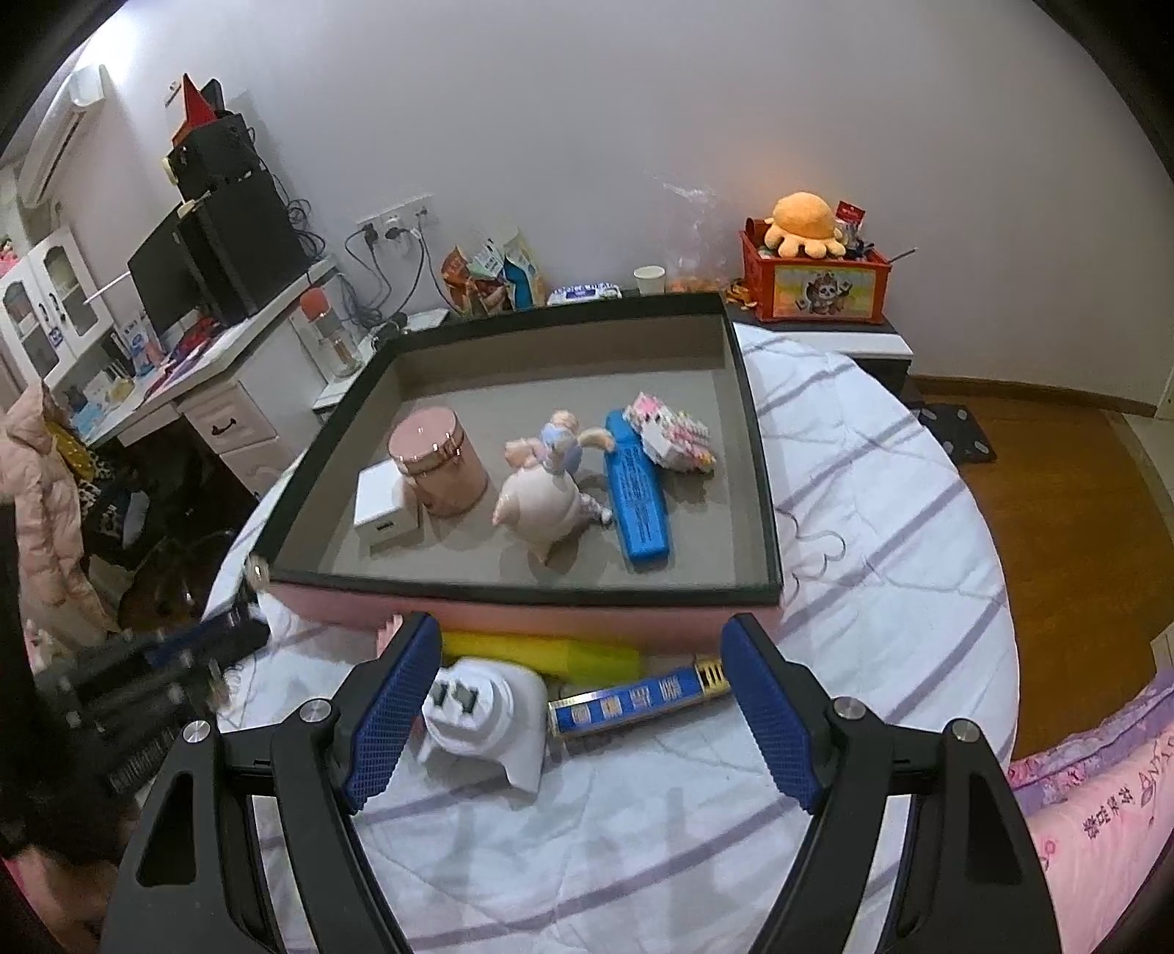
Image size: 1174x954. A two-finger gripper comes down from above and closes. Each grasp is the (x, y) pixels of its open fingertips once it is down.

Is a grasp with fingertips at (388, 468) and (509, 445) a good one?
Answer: Yes

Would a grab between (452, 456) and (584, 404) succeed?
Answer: No

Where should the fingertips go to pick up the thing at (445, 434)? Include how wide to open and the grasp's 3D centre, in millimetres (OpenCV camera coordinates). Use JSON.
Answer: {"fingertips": [[396, 496], [487, 439]], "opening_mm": 67, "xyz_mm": [-85, -22, 272]}

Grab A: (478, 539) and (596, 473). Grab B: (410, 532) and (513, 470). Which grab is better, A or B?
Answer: A

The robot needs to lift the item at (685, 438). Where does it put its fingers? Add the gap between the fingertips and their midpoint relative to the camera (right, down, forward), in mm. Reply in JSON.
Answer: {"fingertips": [[495, 497], [599, 468]], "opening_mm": 59, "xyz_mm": [-17, -11, 240]}

